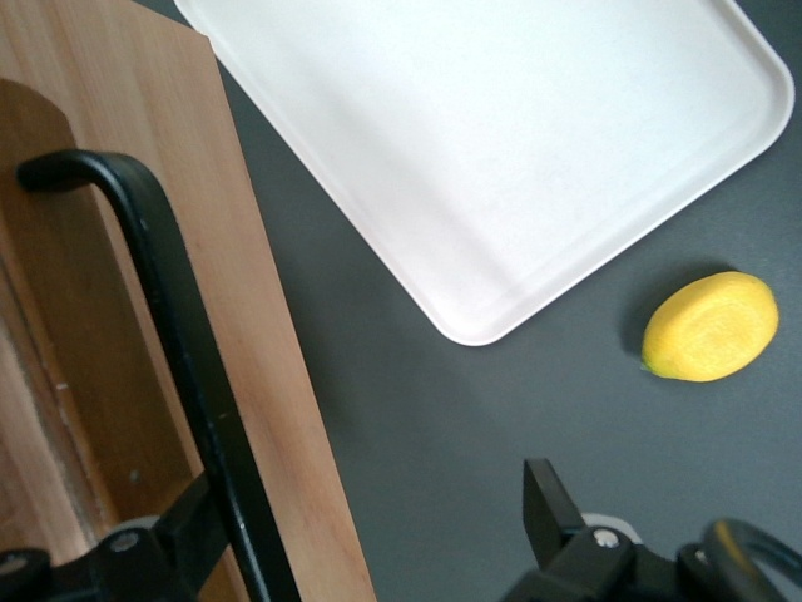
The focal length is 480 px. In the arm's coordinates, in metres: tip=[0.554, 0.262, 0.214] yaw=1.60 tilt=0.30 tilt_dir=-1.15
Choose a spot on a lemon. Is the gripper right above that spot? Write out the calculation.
Lemon: pixel (719, 320)
Spot straight below the gripper: (476, 301)
Error right in the image ≈ 0.153 m
Error up in the image ≈ 0.004 m
Image right, in the arm's axes = (cos(yaw), sin(yaw)) = (cos(1.60), sin(1.60)) = (-0.029, 1.000)
Image up, in the arm's axes = (-sin(yaw), cos(yaw)) = (-1.000, -0.029)
Move = error right × image right + error up × image up = 0.153 × (-0.029, 1.000) + 0.004 × (-1.000, -0.029) = (-0.008, 0.153) m
Target = tip + move = (0.554, 0.262) + (-0.008, 0.153) = (0.546, 0.415) m
Distance to move = √((-0.008)² + 0.153²) = 0.153 m
Lined up (within 0.02 m)? 0.153 ≥ 0.02, so no
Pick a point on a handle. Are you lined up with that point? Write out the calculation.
Handle: pixel (132, 188)
Spot straight below the gripper: (476, 301)
Error right in the image ≈ -0.044 m
Error up in the image ≈ 0.089 m
Image right, in the arm's axes = (cos(yaw), sin(yaw)) = (cos(1.60), sin(1.60)) = (-0.029, 1.000)
Image up, in the arm's axes = (-sin(yaw), cos(yaw)) = (-1.000, -0.029)
Move = error right × image right + error up × image up = -0.044 × (-0.029, 1.000) + 0.089 × (-1.000, -0.029) = (-0.088, -0.047) m
Target = tip + move = (0.554, 0.262) + (-0.088, -0.047) = (0.466, 0.215) m
Distance to move = √((-0.088)² + (-0.047)²) = 0.100 m
Lined up (within 0.02 m)? 0.100 ≥ 0.02, so no
